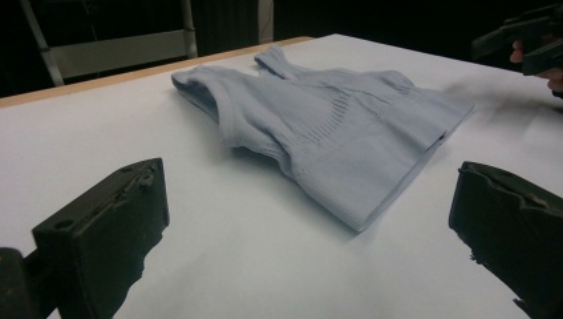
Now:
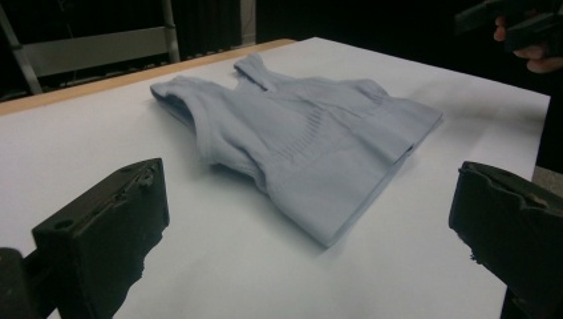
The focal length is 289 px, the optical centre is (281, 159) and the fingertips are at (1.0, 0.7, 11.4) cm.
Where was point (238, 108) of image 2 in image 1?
[261, 92]
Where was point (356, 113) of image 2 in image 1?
[384, 100]
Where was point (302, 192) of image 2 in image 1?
[329, 175]
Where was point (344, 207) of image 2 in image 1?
[375, 193]
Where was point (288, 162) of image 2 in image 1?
[315, 145]
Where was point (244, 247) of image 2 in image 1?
[269, 231]
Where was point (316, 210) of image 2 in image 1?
[346, 194]
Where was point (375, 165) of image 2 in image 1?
[405, 152]
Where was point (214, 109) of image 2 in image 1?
[237, 93]
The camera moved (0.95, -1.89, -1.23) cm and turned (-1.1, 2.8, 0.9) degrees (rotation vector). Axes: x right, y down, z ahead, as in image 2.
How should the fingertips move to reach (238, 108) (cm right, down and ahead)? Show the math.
Match in image 1: (261, 92)
Lens distortion: small
Corrected for the turn = (261, 92) rotated by (1.1, -2.8, -0.9) degrees = (246, 86)
Shift in y = 86 - 108 = -22 px
Pixels from centre = 86 - 159 = -73 px
Depth = (focal length · move down - pixels from centre · move ahead) / shift = (289 · (-1.89) - (-73) · (-1.23)) / (-22) = (-546.21 - 89.79) / (-22) = -636 / (-22) = 28.9 cm
Right of the camera = (x - centre x) · depth / focal length = (238 - 281) · 28.9 / 289 = -4.3 cm
Down from the camera = (y - centre y) · depth / focal length = (108 - 159) · 28.9 / 289 = -5.1 cm
Offset = (right, down, depth) - fingertips = (-4.3, -5.1, 28.9) - (1.0, 0.7, 11.4) = (-5.3, -5.8, 17.5) cm
Between the fingers? no
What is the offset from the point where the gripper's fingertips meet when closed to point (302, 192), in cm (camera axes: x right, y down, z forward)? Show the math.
Match in image 1: (329, 175)
Lens distortion: small
Corrected for the turn = (329, 175) rotated by (1.1, -2.8, -0.9) degrees = (315, 169)
Shift in y = 169 - 192 = -23 px
Pixels from centre = 169 - 159 = 10 px
Depth = (focal length · move down - pixels from centre · move ahead) / shift = (289 · (-1.89) - 10 · (-1.23)) / (-23) = (-546.21 - (-12.3)) / (-23) = -533.91 / (-23) = 23.2 cm
Right of the camera = (x - centre x) · depth / focal length = (302 - 281) · 23.2 / 289 = 1.7 cm
Down from the camera = (y - centre y) · depth / focal length = (192 - 159) · 23.2 / 289 = 2.6 cm
Offset = (right, down, depth) - fingertips = (1.7, 2.6, 23.2) - (1.0, 0.7, 11.4) = (0.7, 1.9, 11.8) cm
Between the fingers? no
